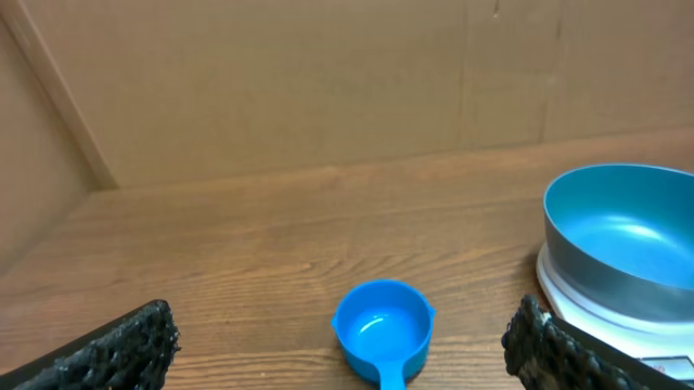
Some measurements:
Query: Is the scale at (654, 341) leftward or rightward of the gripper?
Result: Right
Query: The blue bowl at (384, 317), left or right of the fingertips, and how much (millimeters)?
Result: Right 37 millimeters
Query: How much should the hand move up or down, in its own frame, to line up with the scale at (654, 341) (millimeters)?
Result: Down 165 millimeters
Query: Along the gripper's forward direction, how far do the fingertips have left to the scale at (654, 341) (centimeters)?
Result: Approx. 13.8 centimeters
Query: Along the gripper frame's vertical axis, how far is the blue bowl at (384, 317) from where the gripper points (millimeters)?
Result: Down 199 millimeters
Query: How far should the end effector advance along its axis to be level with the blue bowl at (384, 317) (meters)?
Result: Approx. 0.198 meters
